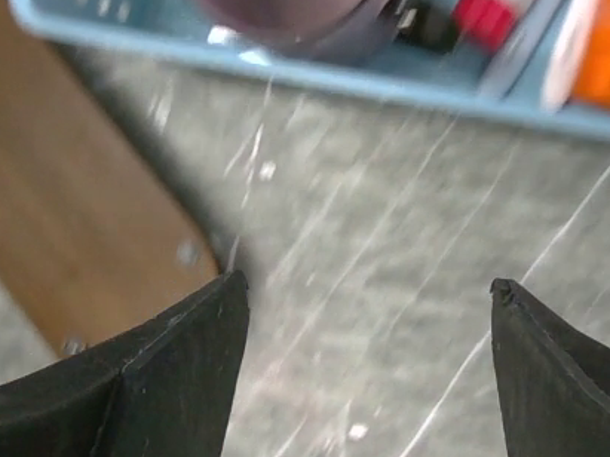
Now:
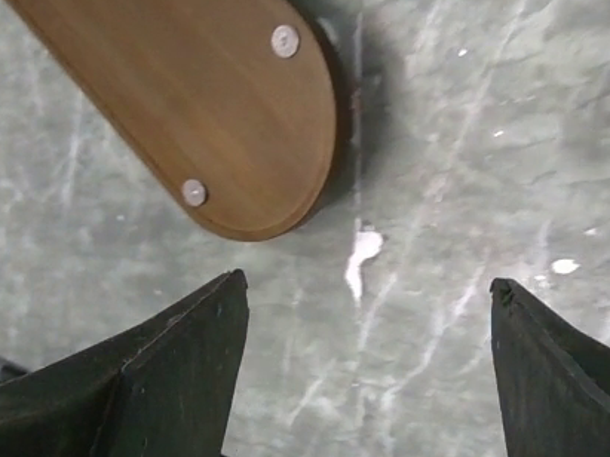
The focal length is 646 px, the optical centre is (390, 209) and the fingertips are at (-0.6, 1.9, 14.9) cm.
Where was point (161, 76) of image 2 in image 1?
[61, 249]
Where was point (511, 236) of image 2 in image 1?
[323, 408]
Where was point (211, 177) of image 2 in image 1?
[93, 338]
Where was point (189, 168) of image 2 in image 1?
[72, 327]
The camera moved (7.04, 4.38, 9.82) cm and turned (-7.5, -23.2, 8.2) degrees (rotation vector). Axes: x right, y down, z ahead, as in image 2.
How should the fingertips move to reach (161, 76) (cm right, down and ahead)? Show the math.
Match in image 1: (61, 249)
Lens distortion: small
Corrected for the turn = (61, 249) rotated by (7.5, 23.2, -8.2) degrees = (349, 188)
Disparity in x = 349 - 161 = 188 px
Pixels from centre = 349 - 390 = -41 px
Depth = (focal length × move right - pixels from centre × move ahead) / disparity = (646 × 7.04 - (-41) × 9.82) / 188 = (4547.84 - (-402.62)) / 188 = 4950.46 / 188 = 26.3 cm
Right of the camera = (x - centre x) × depth / focal length = (161 - 390) × 26.3 / 646 = -9.3 cm
Down from the camera = (y - centre y) × depth / focal length = (76 - 209) × 26.3 / 646 = -5.4 cm
Offset = (right, down, depth) - fingertips = (-9.3, -5.4, 26.3) - (-0.6, 1.9, 14.9) = (-8.7, -7.3, 11.4) cm
Is that point where the fingertips would close? no
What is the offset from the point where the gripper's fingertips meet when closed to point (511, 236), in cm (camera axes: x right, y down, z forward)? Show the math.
Match in image 1: (323, 408)
Lens distortion: small
Corrected for the turn = (323, 408) rotated by (7.5, 23.2, -8.2) degrees = (613, 313)
Disparity in x = 613 - 511 = 102 px
Pixels from centre = 613 - 390 = 223 px
Depth = (focal length × move right - pixels from centre × move ahead) / disparity = (646 × 7.04 - 223 × 9.82) / 102 = (4547.84 - 2189.86) / 102 = 2357.98 / 102 = 23.1 cm
Right of the camera = (x - centre x) × depth / focal length = (511 - 390) × 23.1 / 646 = 4.3 cm
Down from the camera = (y - centre y) × depth / focal length = (236 - 209) × 23.1 / 646 = 1.0 cm
Offset = (right, down, depth) - fingertips = (4.3, 1.0, 23.1) - (-0.6, 1.9, 14.9) = (4.9, -0.9, 8.2) cm
Is that point where the fingertips would close? no
